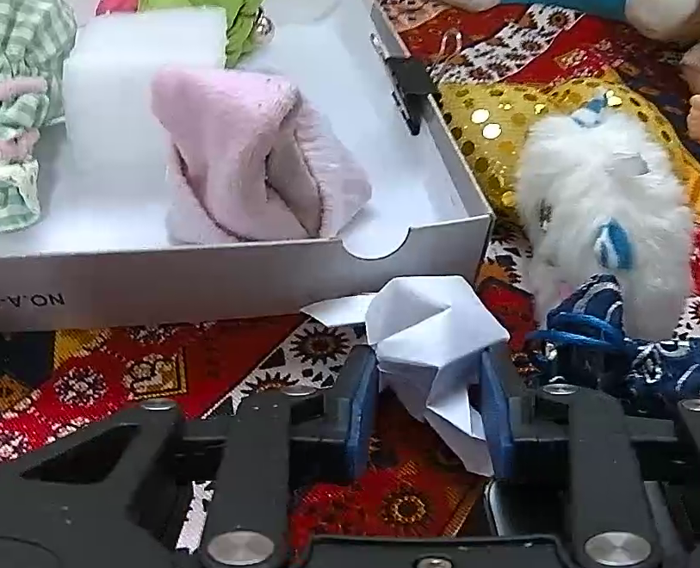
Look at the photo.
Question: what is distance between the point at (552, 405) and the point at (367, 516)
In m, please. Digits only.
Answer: 0.075

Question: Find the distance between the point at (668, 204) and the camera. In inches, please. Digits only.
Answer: 6.4

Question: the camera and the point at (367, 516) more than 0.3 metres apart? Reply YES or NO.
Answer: NO.

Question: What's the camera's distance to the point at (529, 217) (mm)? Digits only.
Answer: 189

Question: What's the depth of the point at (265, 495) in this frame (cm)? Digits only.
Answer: 7.4

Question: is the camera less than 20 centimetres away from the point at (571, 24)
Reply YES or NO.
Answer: NO.

